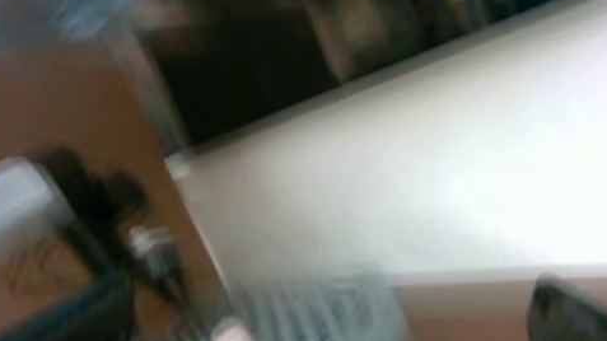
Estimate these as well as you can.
Input: Judging by depth only, is the surface at (397,138) nearer to the viewer than the surface at (98,83)? Reply YES or NO.
Output: YES
Input: Kindly provide the distance between the surface at (344,215) and the surface at (570,78).
Output: 48.3 cm
Input: Relative to the camera, is the surface at (564,57) farther off than the surface at (344,215)? Reply YES or NO.
Output: NO
